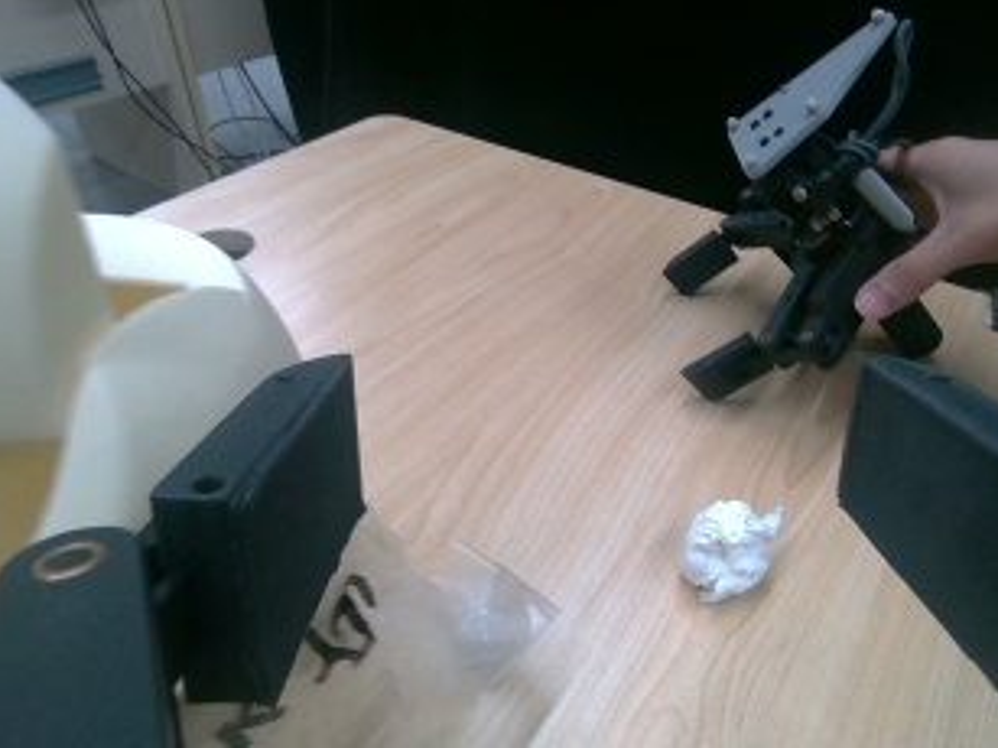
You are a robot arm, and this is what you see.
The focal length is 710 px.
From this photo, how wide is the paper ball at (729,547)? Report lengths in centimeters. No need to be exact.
Measured across, the paper ball at (729,547) comes to 3 cm.
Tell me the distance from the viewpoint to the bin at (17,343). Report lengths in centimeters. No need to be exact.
In this image, the depth of the bin at (17,343) is roughly 9 cm.
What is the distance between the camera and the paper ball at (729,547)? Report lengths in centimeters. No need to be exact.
The depth of the paper ball at (729,547) is 26 cm.
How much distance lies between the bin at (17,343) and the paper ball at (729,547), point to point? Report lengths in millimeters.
A string stretched from the bin at (17,343) to the paper ball at (729,547) would measure 232 mm.
